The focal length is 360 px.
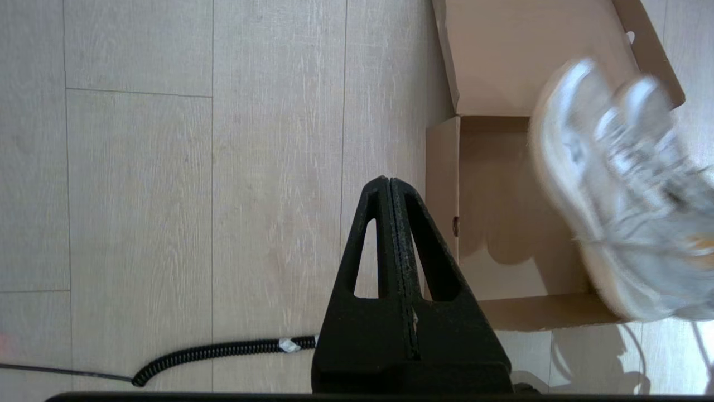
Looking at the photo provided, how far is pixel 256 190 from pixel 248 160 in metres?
0.05

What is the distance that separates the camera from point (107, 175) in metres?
0.56

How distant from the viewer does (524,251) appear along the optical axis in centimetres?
65.7

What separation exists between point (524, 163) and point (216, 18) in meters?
0.56

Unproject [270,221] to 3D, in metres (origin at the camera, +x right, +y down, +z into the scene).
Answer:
(-0.129, 0.021, 0.600)

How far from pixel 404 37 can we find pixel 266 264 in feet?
1.43

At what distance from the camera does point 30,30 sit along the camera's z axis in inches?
20.65

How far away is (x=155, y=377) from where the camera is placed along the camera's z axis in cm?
59.4

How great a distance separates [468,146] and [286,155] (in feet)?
1.01

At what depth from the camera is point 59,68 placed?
0.54 metres

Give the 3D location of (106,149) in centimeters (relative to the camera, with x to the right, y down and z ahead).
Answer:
(-36.6, -8.9, 55.6)

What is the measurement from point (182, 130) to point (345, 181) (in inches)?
10.39

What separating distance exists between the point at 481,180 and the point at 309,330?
391 millimetres

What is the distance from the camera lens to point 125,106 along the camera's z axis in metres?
0.55

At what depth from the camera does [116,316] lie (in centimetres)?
58.0

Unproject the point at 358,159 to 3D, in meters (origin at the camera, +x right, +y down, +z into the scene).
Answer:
(0.014, -0.081, 0.611)

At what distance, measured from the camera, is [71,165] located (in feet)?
1.81

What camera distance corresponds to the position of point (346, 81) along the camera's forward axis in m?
0.59

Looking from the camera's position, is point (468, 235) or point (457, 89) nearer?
point (457, 89)
